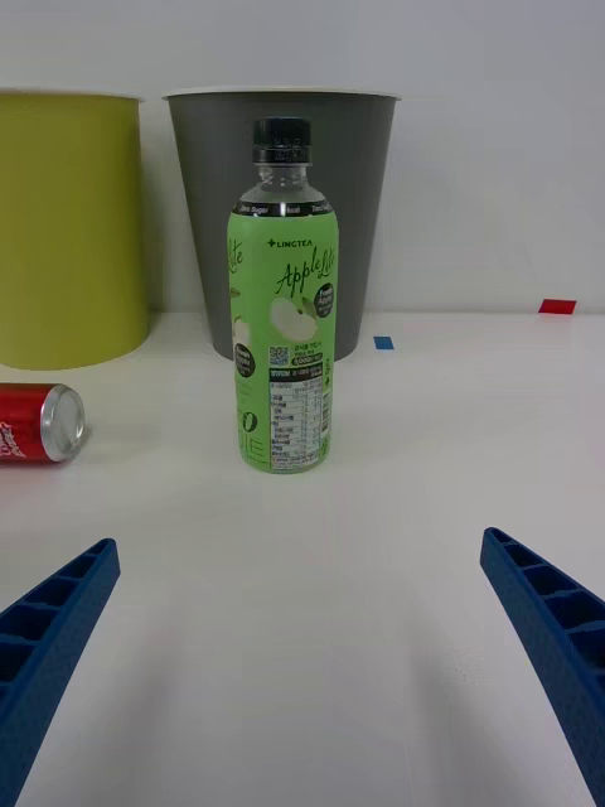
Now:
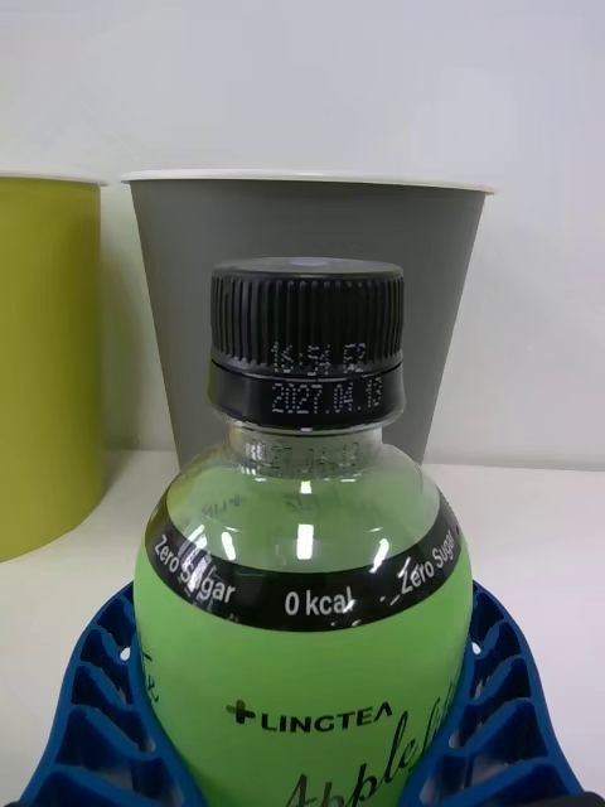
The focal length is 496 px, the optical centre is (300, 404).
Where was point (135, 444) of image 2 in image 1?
[162, 309]
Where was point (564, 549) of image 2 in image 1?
[465, 354]
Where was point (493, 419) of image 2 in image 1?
[426, 280]
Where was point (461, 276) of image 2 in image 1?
[385, 156]
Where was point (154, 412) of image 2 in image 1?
[176, 282]
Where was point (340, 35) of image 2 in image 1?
out of view
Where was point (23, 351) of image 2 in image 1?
[104, 215]
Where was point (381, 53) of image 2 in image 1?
out of view
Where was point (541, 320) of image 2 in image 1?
[457, 201]
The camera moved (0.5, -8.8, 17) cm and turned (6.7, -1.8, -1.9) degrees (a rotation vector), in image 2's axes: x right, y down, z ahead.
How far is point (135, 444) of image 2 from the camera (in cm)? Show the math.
In image 1: (162, 309)
Lens distortion: small
Without the rotation = (162, 309) rotated by (-6.7, 1.8, 1.9) degrees = (183, 364)
Parallax in y = 364 − 444 = -80 px
Pixels from centre = 364 − 404 = -40 px
Depth = (focal length × move down − pixels from centre × move ahead) ÷ parallax = (496 × (-8.8) − (-40) × 17) ÷ (-80) = (-4364.8 − (-680)) ÷ (-80) = -3684.8 ÷ (-80) = 46.1 cm
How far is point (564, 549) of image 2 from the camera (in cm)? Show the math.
In image 1: (465, 354)
Lens distortion: small
Without the rotation = (465, 354) rotated by (-6.7, 1.8, 1.9) degrees = (482, 418)
Parallax in y = 418 − 549 = -131 px
Pixels from centre = 418 − 404 = 14 px
Depth = (focal length × move down − pixels from centre × move ahead) ÷ parallax = (496 × (-8.8) − 14 × 17) ÷ (-131) = (-4364.8 − 238) ÷ (-131) = -4602.8 ÷ (-131) = 35.1 cm
